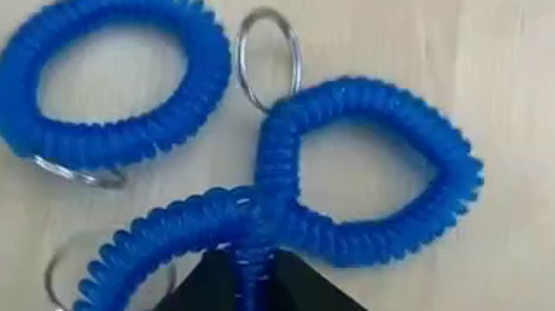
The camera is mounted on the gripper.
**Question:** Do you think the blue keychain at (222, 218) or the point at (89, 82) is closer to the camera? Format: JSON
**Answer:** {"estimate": "blue keychain at (222, 218)"}

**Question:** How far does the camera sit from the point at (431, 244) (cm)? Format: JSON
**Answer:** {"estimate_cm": 14.0}

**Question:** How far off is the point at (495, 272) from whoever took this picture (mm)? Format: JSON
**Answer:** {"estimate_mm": 142}

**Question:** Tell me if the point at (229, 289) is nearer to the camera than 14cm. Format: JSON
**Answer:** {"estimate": true}

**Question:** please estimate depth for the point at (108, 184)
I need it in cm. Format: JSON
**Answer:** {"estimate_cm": 12.1}

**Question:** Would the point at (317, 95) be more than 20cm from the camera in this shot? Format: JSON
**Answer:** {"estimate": false}

